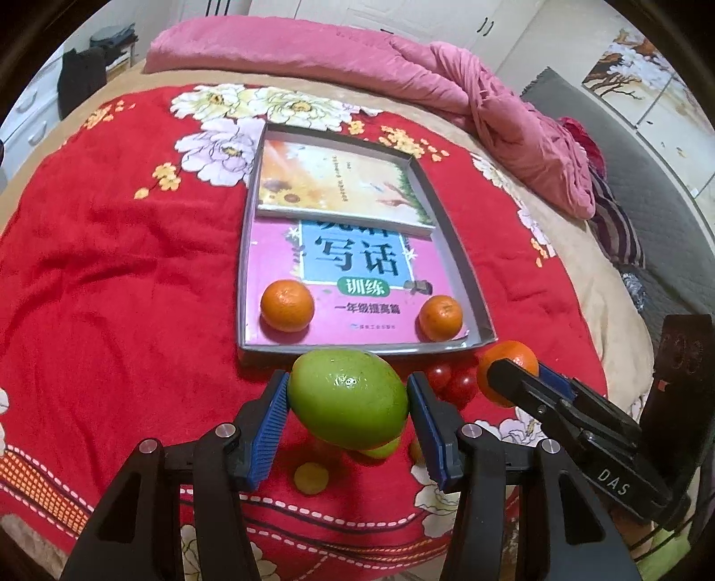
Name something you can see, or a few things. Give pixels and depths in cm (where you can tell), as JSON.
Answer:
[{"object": "red flowered blanket", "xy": [111, 268]}, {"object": "small yellowish fruit", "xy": [310, 478], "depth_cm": 15.7}, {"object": "pale yellow book", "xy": [335, 183], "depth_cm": 29.9}, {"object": "pink quilt", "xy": [402, 76], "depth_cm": 53.3}, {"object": "pink book", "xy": [357, 286], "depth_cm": 24.8}, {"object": "shallow grey tray", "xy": [464, 268], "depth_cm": 28.5}]

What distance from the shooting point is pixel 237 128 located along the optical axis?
0.298 meters

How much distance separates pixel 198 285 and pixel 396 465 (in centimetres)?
21.5

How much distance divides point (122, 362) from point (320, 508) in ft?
0.577

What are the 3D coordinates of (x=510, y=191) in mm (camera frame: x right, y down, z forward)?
(343, -247, 490)

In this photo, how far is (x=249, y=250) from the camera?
0.226m

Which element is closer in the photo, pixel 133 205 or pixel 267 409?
pixel 267 409

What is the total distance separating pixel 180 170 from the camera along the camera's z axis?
23.2 centimetres

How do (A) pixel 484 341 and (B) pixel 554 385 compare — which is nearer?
(B) pixel 554 385

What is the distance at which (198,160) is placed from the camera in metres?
0.247

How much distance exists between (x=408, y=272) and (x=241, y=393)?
0.645 ft

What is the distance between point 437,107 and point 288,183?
0.658 metres

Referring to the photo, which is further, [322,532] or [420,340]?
[420,340]

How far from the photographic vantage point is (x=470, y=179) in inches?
16.95

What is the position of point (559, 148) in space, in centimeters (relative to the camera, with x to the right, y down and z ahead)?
(69.4, -52.7, 61.3)

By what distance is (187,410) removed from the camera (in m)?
0.151

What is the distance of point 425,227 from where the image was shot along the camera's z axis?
309 mm

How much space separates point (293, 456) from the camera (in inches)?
6.60
